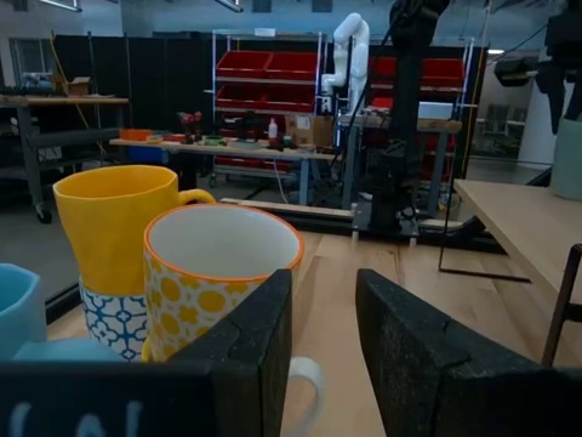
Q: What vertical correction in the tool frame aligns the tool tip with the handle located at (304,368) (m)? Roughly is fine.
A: down by 0.11
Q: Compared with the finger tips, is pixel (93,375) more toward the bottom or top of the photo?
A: bottom
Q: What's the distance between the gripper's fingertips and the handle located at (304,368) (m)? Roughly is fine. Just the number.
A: 0.15
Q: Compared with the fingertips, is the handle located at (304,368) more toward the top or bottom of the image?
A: bottom
